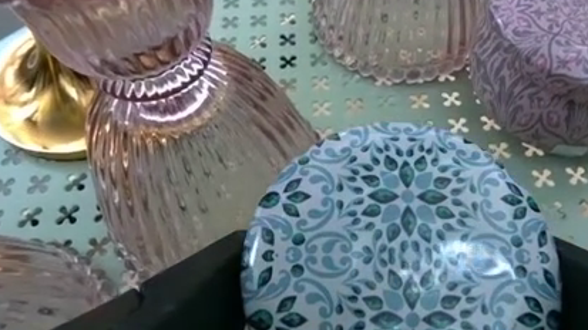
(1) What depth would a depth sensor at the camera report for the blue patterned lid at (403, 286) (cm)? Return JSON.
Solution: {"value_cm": 7.7}
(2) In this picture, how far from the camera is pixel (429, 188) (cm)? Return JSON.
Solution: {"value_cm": 8.5}
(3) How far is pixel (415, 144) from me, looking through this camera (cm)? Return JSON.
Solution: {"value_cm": 9.1}
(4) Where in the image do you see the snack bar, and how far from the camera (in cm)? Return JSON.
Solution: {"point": null, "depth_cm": null}
